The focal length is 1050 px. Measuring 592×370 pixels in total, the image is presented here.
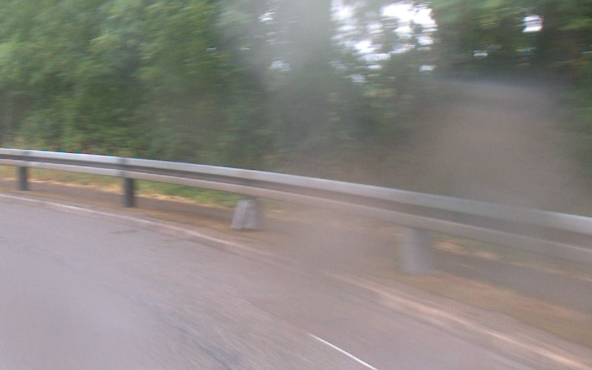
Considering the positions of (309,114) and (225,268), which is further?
(309,114)

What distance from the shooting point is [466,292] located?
8.46 meters

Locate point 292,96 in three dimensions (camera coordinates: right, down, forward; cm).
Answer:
(-6, -140, 1737)

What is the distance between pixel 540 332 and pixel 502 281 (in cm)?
183

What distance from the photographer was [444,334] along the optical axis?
298 inches

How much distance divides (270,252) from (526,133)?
12.7 feet

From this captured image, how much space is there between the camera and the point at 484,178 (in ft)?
43.9

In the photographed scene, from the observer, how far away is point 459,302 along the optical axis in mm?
8182

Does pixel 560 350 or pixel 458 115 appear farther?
pixel 458 115

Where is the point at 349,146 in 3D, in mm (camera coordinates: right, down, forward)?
(875, -599, 17241)

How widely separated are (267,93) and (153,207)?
4.36 m

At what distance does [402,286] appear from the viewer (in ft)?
29.2

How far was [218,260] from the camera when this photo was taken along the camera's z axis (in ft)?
37.4

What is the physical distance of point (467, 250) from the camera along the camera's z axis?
1143cm

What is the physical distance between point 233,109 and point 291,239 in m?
9.90

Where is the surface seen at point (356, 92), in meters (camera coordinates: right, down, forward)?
(0.99, -1.44, 17.12)

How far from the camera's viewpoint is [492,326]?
7.39 metres

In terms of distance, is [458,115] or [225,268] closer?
[225,268]

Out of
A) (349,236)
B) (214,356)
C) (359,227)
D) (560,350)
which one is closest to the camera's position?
(560,350)

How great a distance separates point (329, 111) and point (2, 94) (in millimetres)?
13314

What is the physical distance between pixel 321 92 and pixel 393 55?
1.33 meters

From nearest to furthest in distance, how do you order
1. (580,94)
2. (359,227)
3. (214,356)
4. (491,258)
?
(214,356)
(491,258)
(580,94)
(359,227)

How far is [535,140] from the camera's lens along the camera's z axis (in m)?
13.1
